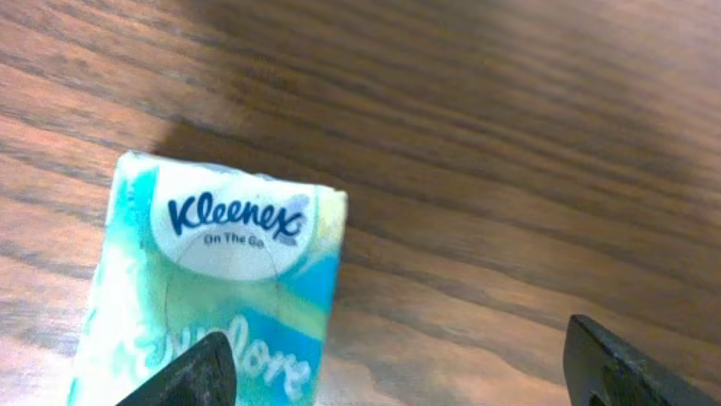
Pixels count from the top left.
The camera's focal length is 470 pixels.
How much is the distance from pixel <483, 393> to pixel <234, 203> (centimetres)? 10 cm
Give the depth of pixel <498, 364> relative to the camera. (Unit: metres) 0.15 m
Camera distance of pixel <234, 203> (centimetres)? 10 cm
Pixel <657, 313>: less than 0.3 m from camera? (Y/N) Y
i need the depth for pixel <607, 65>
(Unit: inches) 6 in
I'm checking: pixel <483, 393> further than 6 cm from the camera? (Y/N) Y
